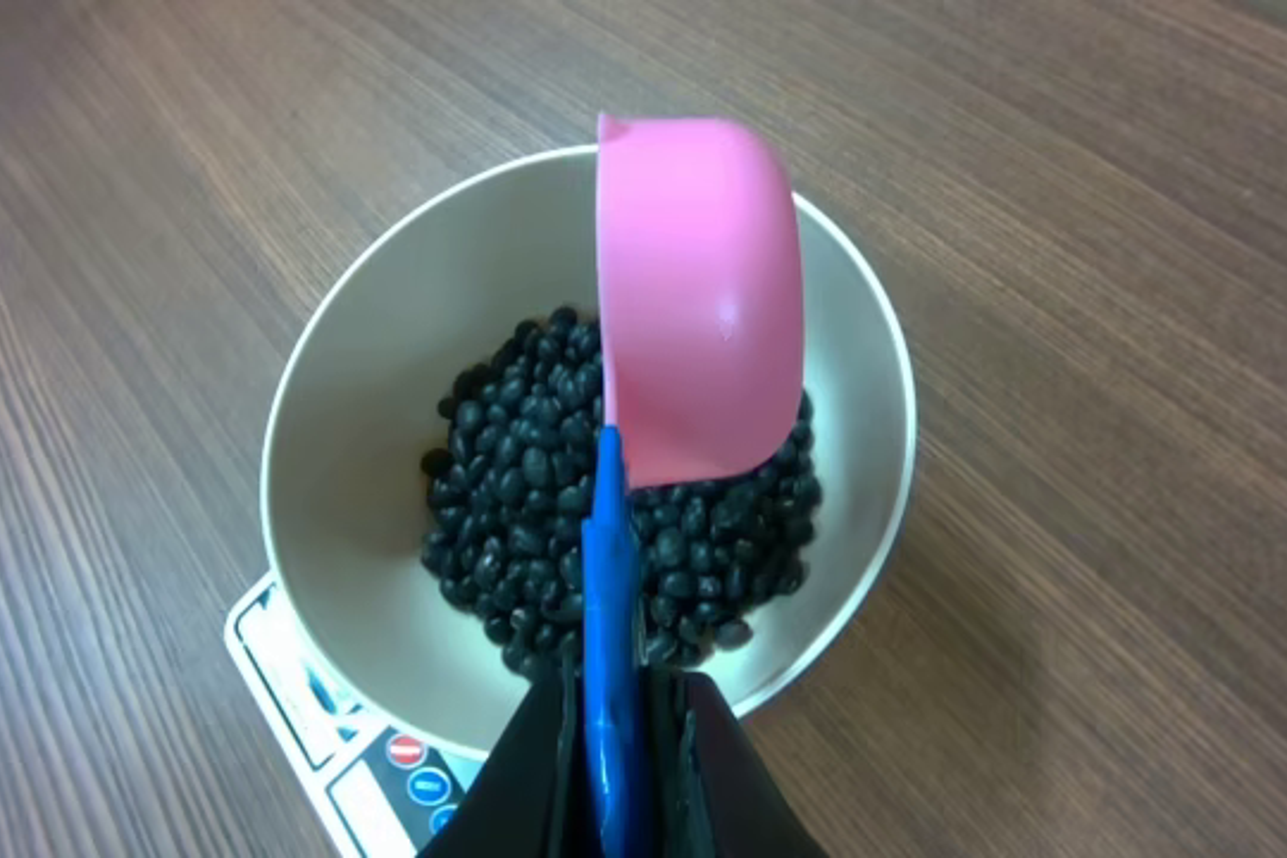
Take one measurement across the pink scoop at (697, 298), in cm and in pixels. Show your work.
Real span ≈ 3.4 cm
Edge pixels: (601, 302), (801, 295)
Apparent span = √((801 - 601)² + (302 - 295)²) = 200 px
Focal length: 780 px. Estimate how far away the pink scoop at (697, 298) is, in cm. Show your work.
Depth = focal length × real span / apparent span = 780 × 3.4 / 200 = 13.3 cm
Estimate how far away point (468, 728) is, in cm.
17.7
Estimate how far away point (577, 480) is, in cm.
22.8
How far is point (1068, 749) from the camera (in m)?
0.23
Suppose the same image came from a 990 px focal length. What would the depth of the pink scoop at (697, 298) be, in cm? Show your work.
Depth = focal length × real span / apparent span = 990 × 3.4 / 200 = 16.8 cm
